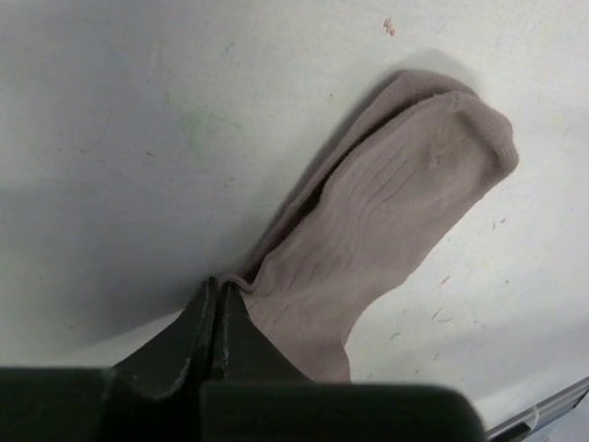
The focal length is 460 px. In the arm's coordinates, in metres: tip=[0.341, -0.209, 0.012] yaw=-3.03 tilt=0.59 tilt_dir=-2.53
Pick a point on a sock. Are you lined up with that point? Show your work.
Sock: at (397, 189)
Where the gripper would land: (214, 284)
Error right in the picture ≈ 0.071 m
Error up in the picture ≈ 0.020 m
Picture right, in the arm's axes = (cos(yaw), sin(yaw)) = (cos(-3.03), sin(-3.03)) = (-0.994, -0.111)
Picture up, in the arm's axes = (-sin(yaw), cos(yaw)) = (0.111, -0.994)
Move = error right × picture right + error up × picture up = 0.071 × (-0.994, -0.111) + 0.020 × (0.111, -0.994) = (-0.068, -0.028) m
Goal = tip + move = (0.341, -0.209) + (-0.068, -0.028) = (0.273, -0.237) m
Distance to move = √((-0.068)² + (-0.028)²) = 0.074 m
Lined up (within 0.02 m)? 0.074 ≥ 0.02, so no
